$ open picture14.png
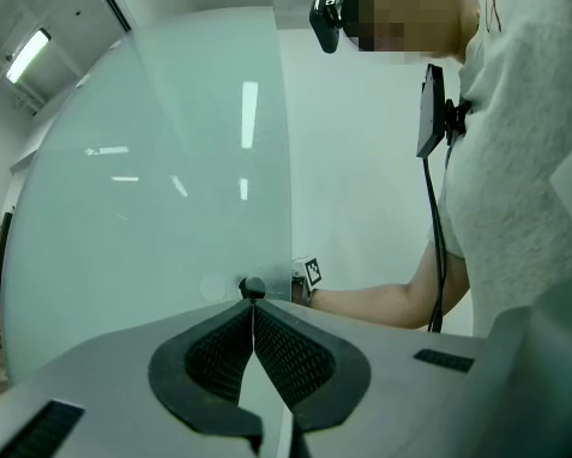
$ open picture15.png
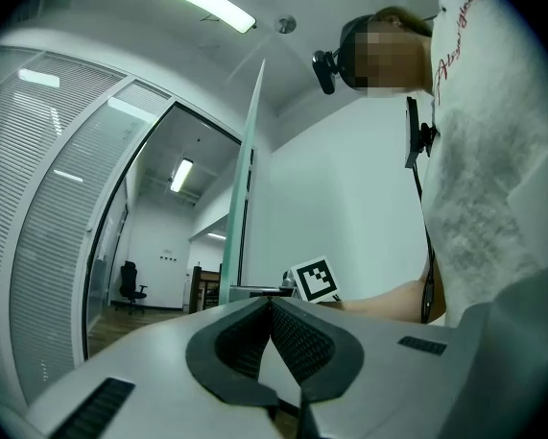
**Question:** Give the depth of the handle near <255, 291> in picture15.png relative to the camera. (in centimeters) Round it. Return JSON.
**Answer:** {"answer_cm": 21}

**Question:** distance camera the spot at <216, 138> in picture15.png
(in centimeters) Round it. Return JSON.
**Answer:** {"answer_cm": 248}

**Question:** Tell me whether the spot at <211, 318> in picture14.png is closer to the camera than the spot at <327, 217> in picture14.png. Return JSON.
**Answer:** {"answer": true}

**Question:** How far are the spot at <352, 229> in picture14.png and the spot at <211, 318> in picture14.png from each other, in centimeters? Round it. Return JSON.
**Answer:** {"answer_cm": 52}

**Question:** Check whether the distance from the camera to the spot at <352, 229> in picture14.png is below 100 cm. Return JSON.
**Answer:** {"answer": true}

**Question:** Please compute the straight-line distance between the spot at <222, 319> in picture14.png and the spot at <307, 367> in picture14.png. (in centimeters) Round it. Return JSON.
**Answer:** {"answer_cm": 5}

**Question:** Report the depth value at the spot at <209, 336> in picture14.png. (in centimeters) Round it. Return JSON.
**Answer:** {"answer_cm": 7}

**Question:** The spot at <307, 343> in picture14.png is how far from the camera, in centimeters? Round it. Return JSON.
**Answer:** {"answer_cm": 7}

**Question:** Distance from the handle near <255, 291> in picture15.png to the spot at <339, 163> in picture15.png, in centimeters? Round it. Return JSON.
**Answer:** {"answer_cm": 104}

